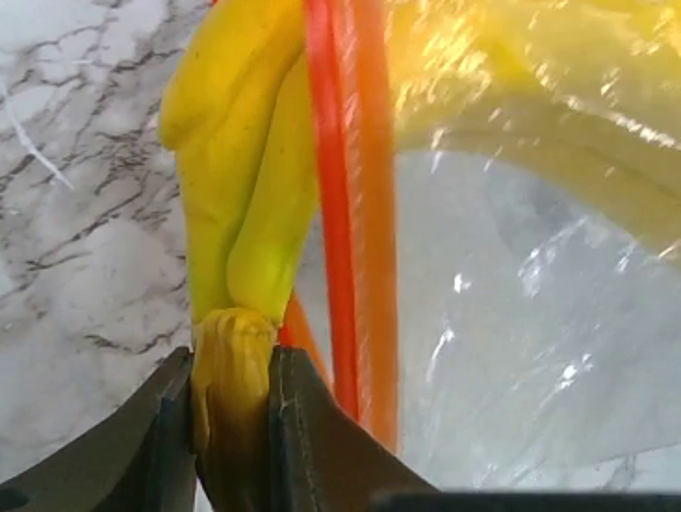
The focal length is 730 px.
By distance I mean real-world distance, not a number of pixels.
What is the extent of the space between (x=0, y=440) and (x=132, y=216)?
78 mm

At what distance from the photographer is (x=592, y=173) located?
0.183 m

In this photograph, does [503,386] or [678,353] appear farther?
[678,353]

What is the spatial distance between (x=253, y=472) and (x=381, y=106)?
0.214ft

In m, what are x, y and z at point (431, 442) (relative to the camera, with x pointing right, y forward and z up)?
(0.035, 0.290, -0.074)

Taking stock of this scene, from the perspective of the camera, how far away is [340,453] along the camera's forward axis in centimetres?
8.9

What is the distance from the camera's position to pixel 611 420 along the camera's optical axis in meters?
0.343

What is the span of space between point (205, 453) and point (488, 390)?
20.5cm

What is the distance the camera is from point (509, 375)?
31.4cm

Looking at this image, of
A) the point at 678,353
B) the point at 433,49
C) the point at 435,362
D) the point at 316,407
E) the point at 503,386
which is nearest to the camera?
the point at 316,407

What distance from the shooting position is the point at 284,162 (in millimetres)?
133

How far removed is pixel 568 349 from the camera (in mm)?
329

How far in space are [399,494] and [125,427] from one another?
0.231ft

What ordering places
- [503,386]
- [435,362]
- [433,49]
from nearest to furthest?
[433,49], [435,362], [503,386]

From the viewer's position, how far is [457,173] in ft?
0.987

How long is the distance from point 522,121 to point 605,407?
21.1cm

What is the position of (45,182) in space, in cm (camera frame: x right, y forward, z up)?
(-8.9, 21.3, 2.2)

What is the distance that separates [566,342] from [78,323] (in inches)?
8.37

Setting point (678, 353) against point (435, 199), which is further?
point (678, 353)

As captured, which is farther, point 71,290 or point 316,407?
point 71,290

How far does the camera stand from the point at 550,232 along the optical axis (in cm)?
32.3

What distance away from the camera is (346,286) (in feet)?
0.414

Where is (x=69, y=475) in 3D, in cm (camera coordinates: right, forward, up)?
(-3.1, 7.9, -2.5)
